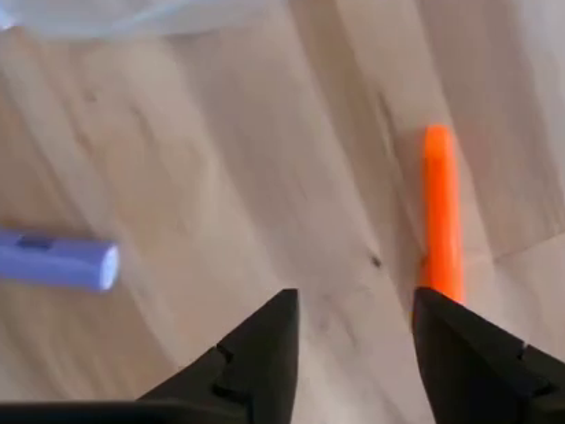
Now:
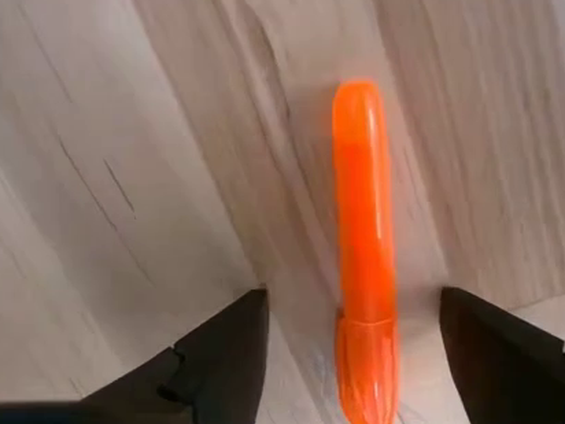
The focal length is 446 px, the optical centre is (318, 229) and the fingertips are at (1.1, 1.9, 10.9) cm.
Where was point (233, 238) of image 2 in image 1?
[365, 220]
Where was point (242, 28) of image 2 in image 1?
[376, 106]
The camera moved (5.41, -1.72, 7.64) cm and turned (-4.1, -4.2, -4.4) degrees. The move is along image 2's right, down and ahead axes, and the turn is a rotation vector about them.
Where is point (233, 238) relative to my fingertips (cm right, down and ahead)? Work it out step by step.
Same point in image 1: (365, 220)
Lens distortion: small
With the camera's turn undone = (365, 220) rotated by (4.1, 4.2, 4.4) degrees = (400, 193)
Disparity in x = 400 − 233 = 167 px
Pixels from centre = 400 − 318 = 82 px
Depth = (focal length × move right − pixels from centre × move ahead) / disparity = (446 × 5.41 − 82 × 7.64) / 167 = (2412.86 − 626.48) / 167 = 1786.38 / 167 = 10.7 cm
Right of the camera = (x − centre x) × depth / focal length = (233 − 318) × 10.7 / 446 = -2.0 cm
Down from the camera = (y − centre y) × depth / focal length = (238 − 229) × 10.7 / 446 = 0.2 cm
Offset = (right, down, depth) − fingertips = (-2.0, 0.2, 10.7) − (1.1, 1.9, 10.9) = (-3.1, -1.7, -0.2) cm
Between the fingers? maybe
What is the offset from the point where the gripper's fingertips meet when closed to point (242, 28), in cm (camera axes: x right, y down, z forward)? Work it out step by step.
Same point in image 1: (376, 106)
Lens distortion: small
With the camera's turn undone = (376, 106) rotated by (4.1, 4.2, 4.4) degrees = (422, 75)
Disparity in x = 422 − 242 = 180 px
Pixels from centre = 422 − 318 = 104 px
Depth = (focal length × move right − pixels from centre × move ahead) / disparity = (446 × 5.41 − 104 × 7.64) / 180 = (2412.86 − 794.56) / 180 = 1618.3 / 180 = 9.0 cm
Right of the camera = (x − centre x) × depth / focal length = (242 − 318) × 9.0 / 446 = -1.5 cm
Down from the camera = (y − centre y) × depth / focal length = (28 − 229) × 9.0 / 446 = -4.1 cm
Offset = (right, down, depth) − fingertips = (-1.5, -4.1, 9.0) − (1.1, 1.9, 10.9) = (-2.6, -6.0, -1.9) cm
Between the fingers? no
